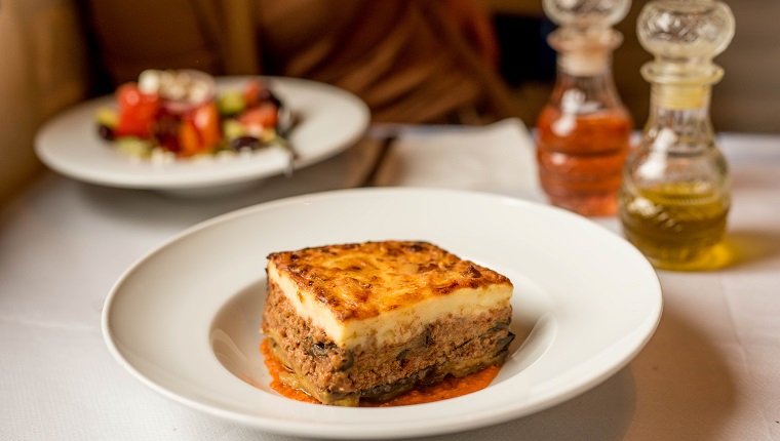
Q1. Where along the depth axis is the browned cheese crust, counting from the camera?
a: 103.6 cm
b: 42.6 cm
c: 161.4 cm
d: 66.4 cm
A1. d

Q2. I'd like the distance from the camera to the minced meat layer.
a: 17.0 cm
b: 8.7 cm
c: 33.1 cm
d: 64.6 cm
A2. d

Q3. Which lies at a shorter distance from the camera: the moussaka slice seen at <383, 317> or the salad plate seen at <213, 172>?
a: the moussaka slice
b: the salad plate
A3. a

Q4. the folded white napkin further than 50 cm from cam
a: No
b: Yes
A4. b

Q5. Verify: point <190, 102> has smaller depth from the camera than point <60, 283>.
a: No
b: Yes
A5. a

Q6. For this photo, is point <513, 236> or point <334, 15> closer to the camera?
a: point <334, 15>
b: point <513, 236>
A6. b

